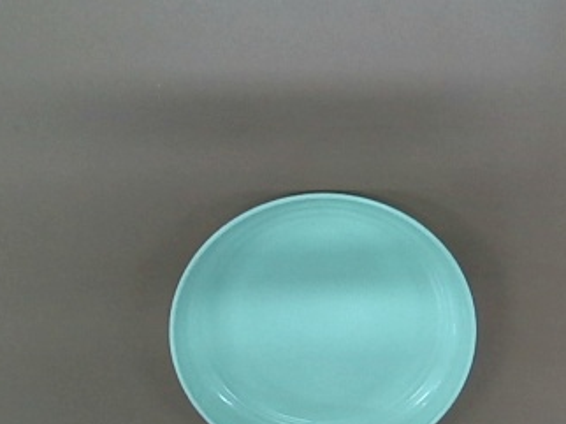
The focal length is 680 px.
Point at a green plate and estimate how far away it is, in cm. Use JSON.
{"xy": [322, 326], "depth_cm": 46.1}
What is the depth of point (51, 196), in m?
0.431
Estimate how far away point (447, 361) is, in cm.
46.1
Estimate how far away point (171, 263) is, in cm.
44.8
